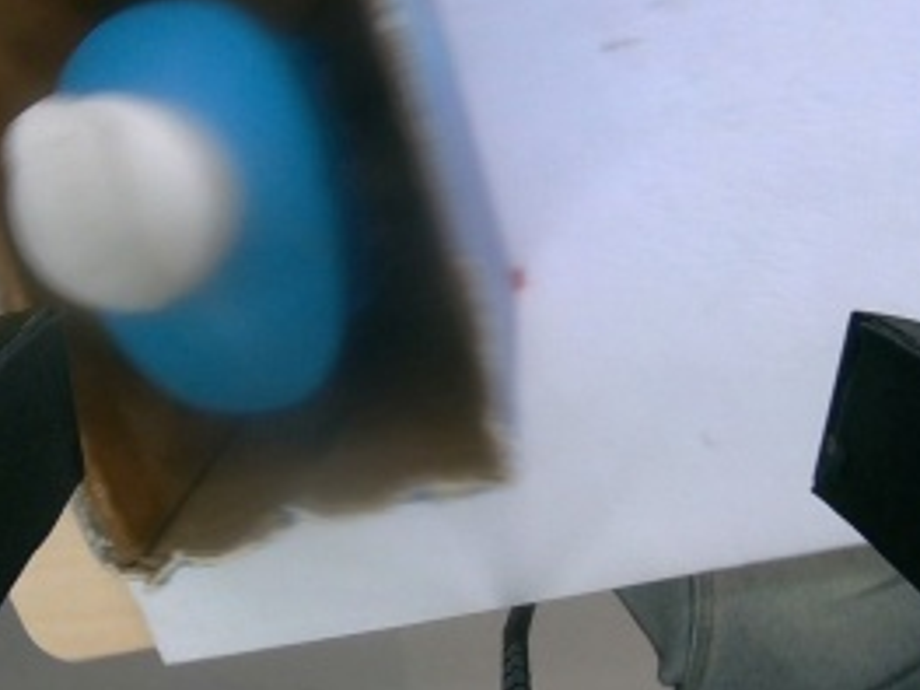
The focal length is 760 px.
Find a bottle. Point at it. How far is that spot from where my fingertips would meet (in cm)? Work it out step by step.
Where the fingertips would meet: at (436, 355), depth ≈ 11.4 cm
Bottle: at (173, 166), depth ≈ 11.1 cm
Forward = object depth - fingertip depth = 11.1 - 11.4 = -0.3 cm
Right of the fingertips ≈ -3.9 cm
Down from the fingertips ≈ -2.8 cm
Straight-line distance = √(forward² + right² + down²) = √((-0.3)² + (-3.9)² + (-2.8)²) = 4.8 cm
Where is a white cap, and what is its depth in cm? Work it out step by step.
Position in the image: (120, 194)
Edges: (8, 203), (239, 203)
Size in pixels = 239 - 8 = 231 px
Physical size ≈ 3.4 cm
Distance from the camera = focal length · physical size / size in pixels = 760 · 3.4 / 231 = 11.2 cm
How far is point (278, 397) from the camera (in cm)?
16.3
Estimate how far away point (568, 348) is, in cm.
30.7
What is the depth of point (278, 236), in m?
0.14
